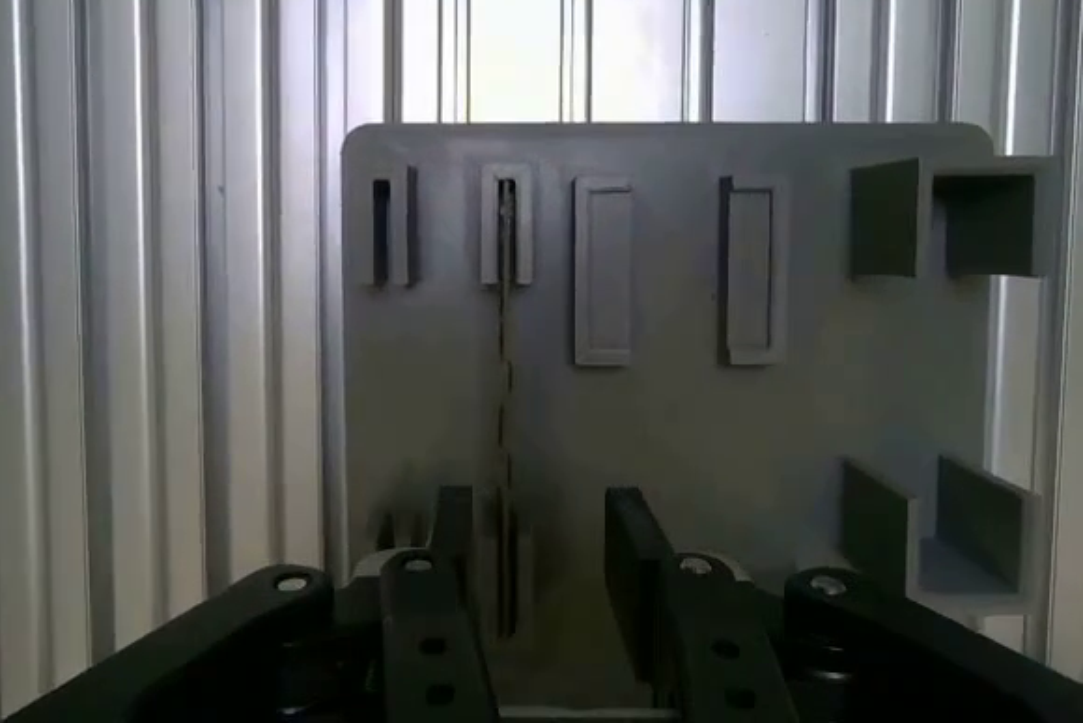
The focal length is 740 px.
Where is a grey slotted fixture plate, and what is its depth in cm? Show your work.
Pixel: (790, 404)
Endpoints: (346, 413), (983, 413)
Apparent span = 983 - 346 = 637 px
Real span ≈ 20.7 cm
Distance = focal length · real span / apparent span = 740 · 20.7 / 637 = 24.0 cm
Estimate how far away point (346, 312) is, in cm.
23.5
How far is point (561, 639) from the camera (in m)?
0.239
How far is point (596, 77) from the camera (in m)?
0.238
